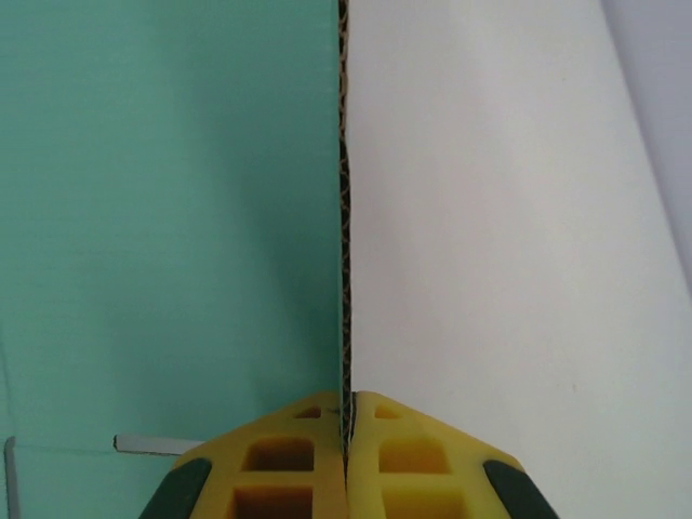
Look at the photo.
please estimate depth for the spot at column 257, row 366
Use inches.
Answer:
Somewhere near 5.3 inches.
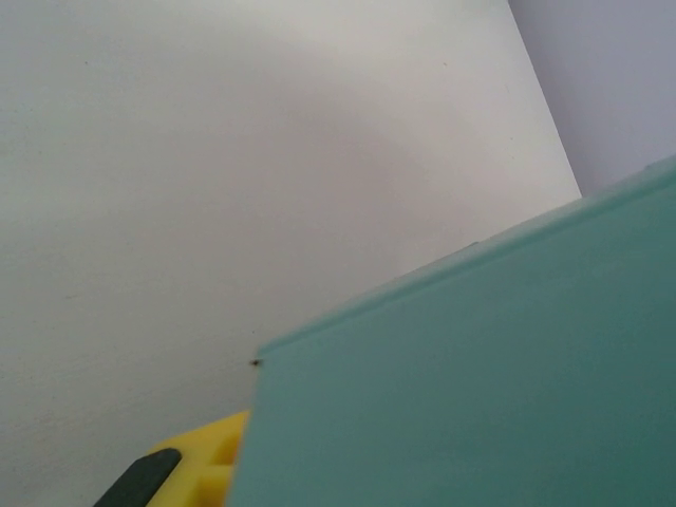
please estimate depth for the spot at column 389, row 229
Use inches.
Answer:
Somewhere near 10.1 inches.
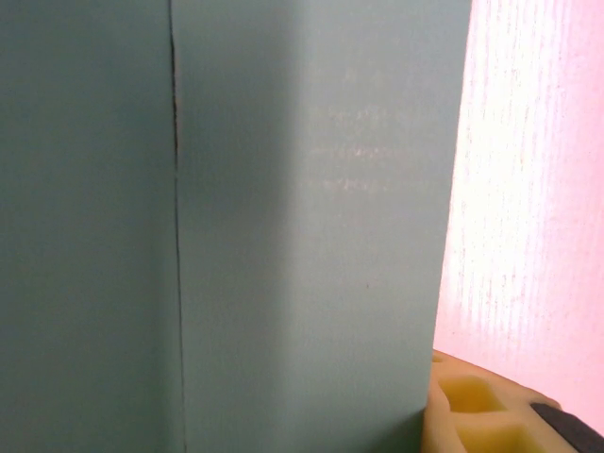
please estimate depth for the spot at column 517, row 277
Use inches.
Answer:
Somewhere near 6.4 inches.
